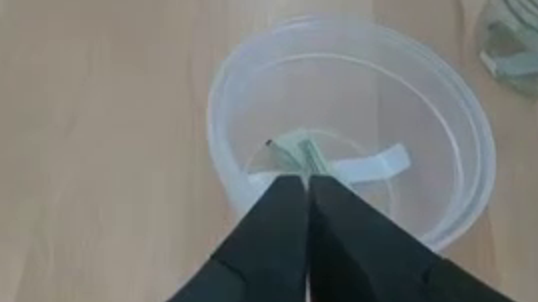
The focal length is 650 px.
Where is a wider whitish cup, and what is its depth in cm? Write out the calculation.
Position in the image: (451, 127)
Edge pixels: (206, 103), (494, 150)
Span in pixels = sqrt((494 - 206)^2 + (150 - 103)^2) = 292 px
Actual span ≈ 10.8 cm
Depth = focal length * actual span / span in pixels = 650 * 10.8 / 292 = 24.0 cm
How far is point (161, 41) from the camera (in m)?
0.318
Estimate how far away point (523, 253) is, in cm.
27.6
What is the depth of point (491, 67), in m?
0.335
